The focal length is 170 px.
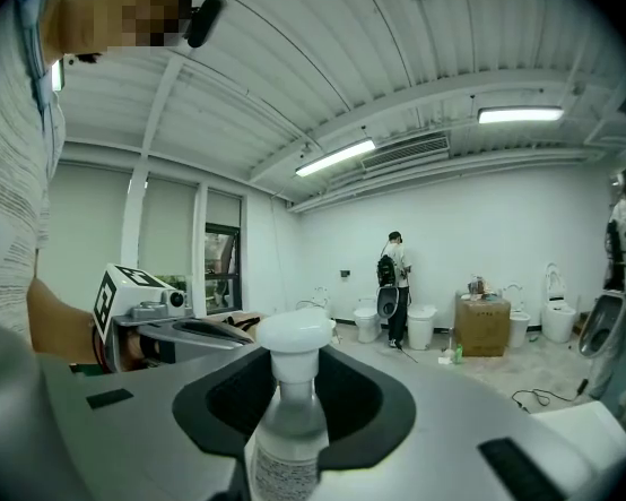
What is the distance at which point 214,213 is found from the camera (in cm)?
248.2

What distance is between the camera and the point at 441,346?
5.719ft

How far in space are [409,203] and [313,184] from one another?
1.778 meters

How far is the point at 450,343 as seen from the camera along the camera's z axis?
152.1 centimetres

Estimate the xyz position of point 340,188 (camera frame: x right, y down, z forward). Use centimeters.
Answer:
(48.9, -108.3, 288.7)

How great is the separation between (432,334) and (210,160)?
3855 millimetres

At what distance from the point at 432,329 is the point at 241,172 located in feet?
11.744

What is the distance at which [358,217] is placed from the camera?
123.30 inches

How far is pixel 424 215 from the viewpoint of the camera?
247.7 cm

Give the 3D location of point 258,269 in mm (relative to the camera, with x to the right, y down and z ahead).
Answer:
(-944, 331, 2830)

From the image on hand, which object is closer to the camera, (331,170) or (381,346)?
(381,346)

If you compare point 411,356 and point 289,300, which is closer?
point 411,356

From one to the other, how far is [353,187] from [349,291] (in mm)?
1855

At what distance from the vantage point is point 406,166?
223.7cm

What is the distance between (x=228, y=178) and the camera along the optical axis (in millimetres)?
2521

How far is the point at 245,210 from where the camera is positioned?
2779 mm

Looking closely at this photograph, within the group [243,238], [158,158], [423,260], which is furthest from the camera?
[243,238]
